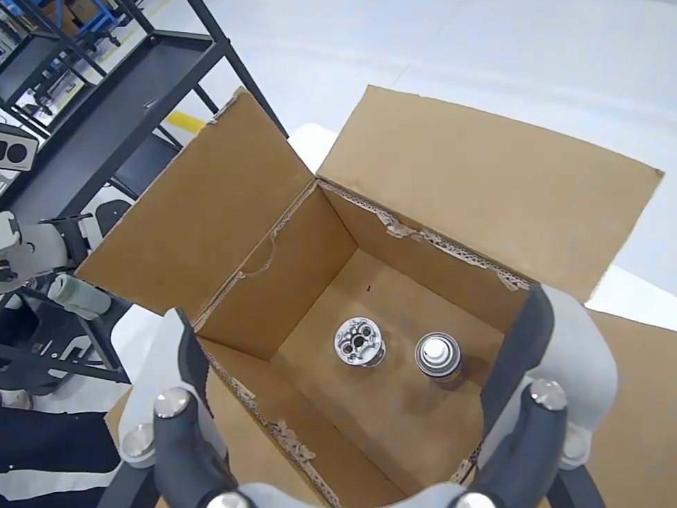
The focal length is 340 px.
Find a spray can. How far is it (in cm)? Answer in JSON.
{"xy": [438, 355], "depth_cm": 30.4}
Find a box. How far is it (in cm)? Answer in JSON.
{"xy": [489, 186], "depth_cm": 29.6}
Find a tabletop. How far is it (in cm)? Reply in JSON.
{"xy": [663, 296], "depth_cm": 36.5}
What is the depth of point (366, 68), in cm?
172.8
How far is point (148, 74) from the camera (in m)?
0.722
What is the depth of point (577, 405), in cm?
7.5
